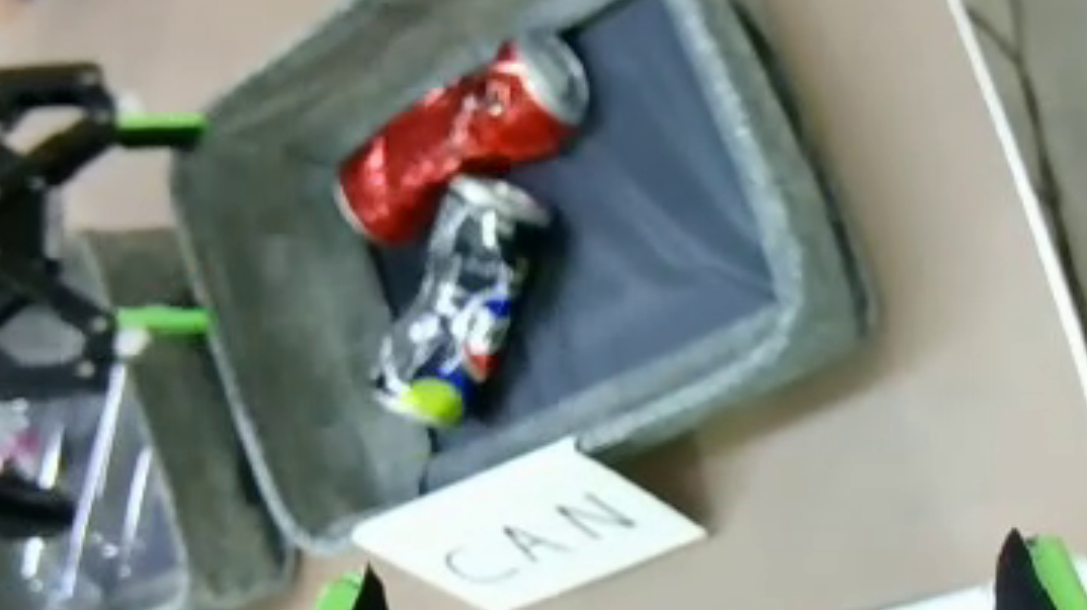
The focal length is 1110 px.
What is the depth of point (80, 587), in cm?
69.3
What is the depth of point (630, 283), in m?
0.506
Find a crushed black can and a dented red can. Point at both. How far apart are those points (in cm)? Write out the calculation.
Crushed black can: at (460, 298), depth ≈ 50.4 cm
Dented red can: at (460, 132), depth ≈ 50.9 cm
Difference in the image plane ≈ 7.9 cm
Depth difference = 50.9 − 50.4 = 0.5 cm
Distance = √(difference in the image plane² + depth difference²) = √(7.9² + 0.5²) = 7.9 cm
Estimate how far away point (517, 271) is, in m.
0.513
